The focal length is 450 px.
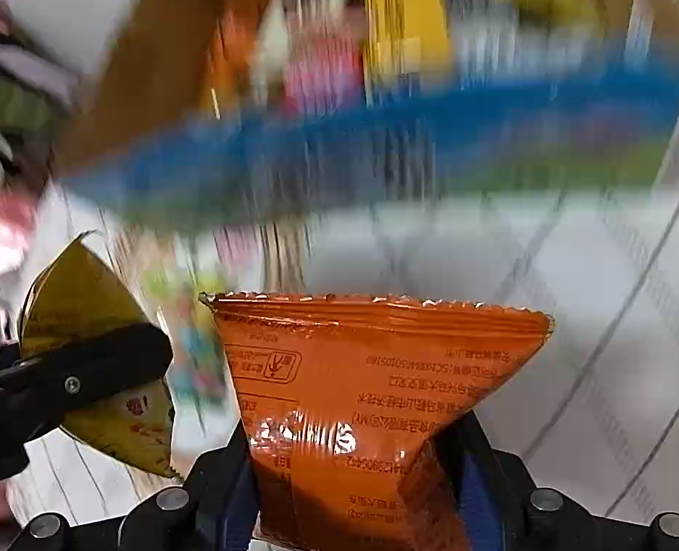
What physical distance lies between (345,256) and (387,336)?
16.1 cm

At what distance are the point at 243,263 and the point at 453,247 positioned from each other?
0.464 feet

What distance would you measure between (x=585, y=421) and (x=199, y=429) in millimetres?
240

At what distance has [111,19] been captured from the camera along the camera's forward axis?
1358mm

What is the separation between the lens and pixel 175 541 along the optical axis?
65 mm

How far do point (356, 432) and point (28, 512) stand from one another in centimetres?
61.1

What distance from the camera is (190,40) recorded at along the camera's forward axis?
1.087ft

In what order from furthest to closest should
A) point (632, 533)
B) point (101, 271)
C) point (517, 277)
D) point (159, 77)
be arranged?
point (159, 77) > point (517, 277) > point (101, 271) > point (632, 533)

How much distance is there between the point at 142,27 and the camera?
283mm

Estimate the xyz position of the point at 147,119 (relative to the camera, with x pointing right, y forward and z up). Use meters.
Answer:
(-0.148, 0.311, 0.121)

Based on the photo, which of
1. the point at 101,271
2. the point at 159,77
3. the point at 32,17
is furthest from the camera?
the point at 32,17

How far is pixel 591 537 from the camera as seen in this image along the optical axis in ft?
0.187

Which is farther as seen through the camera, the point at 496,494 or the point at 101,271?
the point at 101,271

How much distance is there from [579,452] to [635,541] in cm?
12.9

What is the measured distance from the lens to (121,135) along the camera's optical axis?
29.4 cm

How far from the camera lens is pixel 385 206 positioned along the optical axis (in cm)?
24.5

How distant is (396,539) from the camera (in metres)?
0.084

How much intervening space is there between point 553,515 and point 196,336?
27.3cm

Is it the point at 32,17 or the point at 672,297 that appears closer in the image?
the point at 672,297

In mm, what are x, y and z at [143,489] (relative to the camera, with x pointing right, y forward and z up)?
(-162, 312, -171)

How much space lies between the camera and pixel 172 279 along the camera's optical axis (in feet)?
1.068

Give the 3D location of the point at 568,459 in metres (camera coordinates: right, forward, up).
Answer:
(0.103, 0.173, -0.082)

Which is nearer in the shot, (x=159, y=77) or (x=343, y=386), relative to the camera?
(x=343, y=386)
